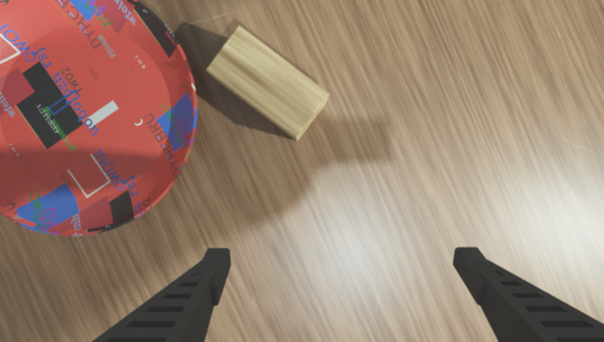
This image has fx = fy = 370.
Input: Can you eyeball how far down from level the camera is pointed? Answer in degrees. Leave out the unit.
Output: 88
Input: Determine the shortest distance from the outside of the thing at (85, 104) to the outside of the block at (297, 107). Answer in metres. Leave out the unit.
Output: 0.01
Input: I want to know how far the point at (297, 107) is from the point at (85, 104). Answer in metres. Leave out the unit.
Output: 0.13
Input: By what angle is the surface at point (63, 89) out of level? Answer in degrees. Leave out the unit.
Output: 0
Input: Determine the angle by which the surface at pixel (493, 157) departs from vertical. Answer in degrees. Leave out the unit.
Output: 90
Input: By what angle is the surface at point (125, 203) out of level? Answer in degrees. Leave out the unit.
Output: 37
